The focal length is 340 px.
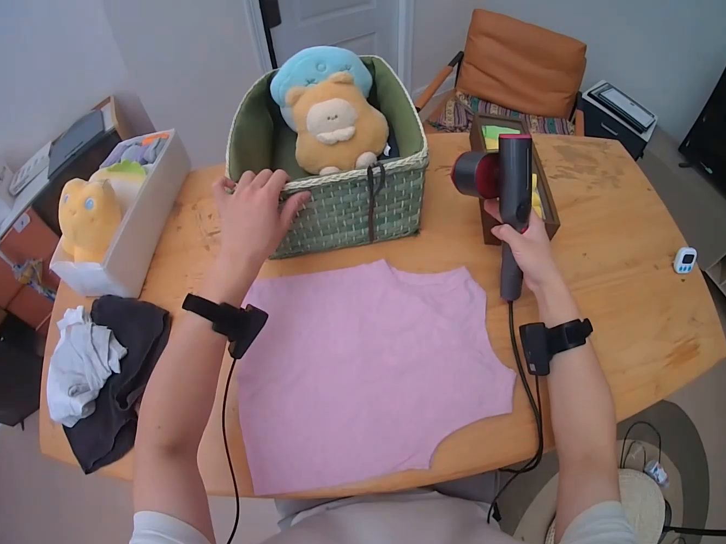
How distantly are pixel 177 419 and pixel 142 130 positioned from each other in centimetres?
126.0

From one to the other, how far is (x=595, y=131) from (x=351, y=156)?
1.419 metres

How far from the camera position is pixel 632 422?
3.259 ft

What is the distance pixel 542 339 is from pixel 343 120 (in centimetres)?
47.4

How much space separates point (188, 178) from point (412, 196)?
56.3 centimetres

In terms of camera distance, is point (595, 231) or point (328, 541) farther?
point (595, 231)

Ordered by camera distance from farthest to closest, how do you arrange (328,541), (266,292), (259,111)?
(259,111) → (266,292) → (328,541)

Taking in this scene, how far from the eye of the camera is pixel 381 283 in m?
0.522

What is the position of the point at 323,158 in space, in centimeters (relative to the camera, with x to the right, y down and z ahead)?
(-7.6, -21.0, 59.6)

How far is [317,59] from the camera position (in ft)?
1.838

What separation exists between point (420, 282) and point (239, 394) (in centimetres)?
33.0

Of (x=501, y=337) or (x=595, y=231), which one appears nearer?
(x=501, y=337)

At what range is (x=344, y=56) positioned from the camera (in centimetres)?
56.9

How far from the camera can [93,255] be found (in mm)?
466

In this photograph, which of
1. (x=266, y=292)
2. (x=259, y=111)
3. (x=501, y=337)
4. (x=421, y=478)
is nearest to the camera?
(x=421, y=478)

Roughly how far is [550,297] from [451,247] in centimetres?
20.4

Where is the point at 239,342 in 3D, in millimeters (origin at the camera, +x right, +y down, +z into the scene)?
(-155, 87, 393)

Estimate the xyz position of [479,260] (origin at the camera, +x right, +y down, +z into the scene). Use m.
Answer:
(0.196, -0.019, 0.541)

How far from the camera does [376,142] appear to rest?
585mm

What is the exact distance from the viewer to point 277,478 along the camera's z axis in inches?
15.42

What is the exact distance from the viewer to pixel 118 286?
1.656 feet

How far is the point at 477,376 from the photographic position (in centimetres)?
44.0

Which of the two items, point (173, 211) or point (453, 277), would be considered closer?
point (453, 277)
